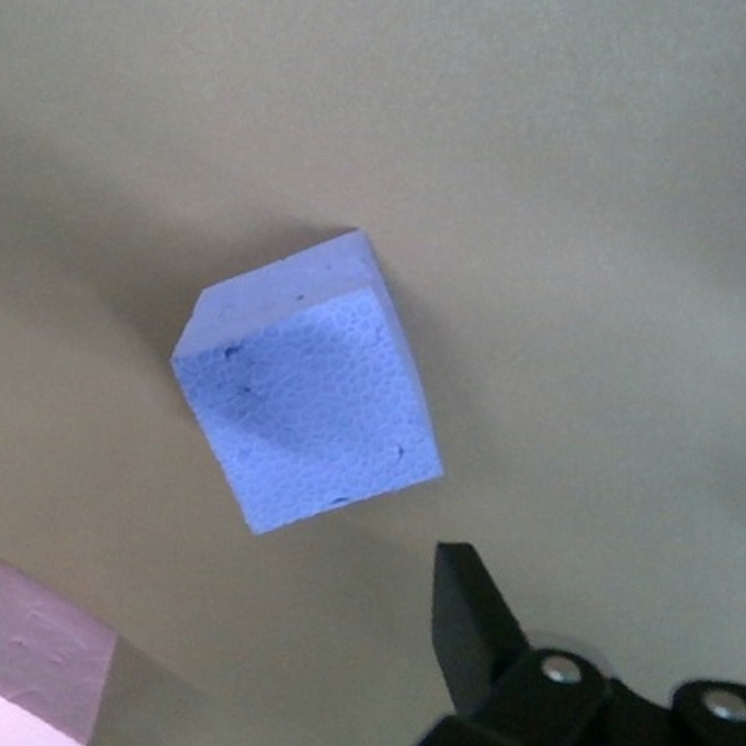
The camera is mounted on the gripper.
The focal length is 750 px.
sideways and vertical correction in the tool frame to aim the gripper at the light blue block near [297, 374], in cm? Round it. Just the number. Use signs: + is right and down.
2, -4
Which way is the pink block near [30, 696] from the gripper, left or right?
left
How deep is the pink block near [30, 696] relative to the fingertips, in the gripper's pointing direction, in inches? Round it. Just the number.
3
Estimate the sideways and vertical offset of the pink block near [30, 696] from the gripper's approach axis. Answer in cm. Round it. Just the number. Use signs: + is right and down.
-7, 8
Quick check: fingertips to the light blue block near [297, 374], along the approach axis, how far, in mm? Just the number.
39
